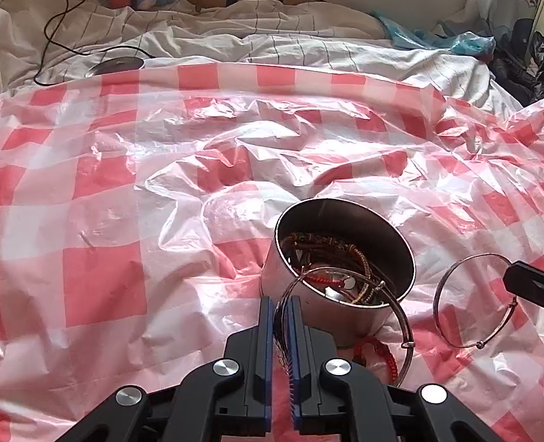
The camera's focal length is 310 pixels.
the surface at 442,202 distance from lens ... 320 millimeters.
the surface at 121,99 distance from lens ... 350 millimeters.
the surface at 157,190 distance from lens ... 238 millimeters.
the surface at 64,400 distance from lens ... 133 millimeters.
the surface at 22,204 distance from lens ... 194 millimeters.
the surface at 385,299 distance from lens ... 175 millimeters.
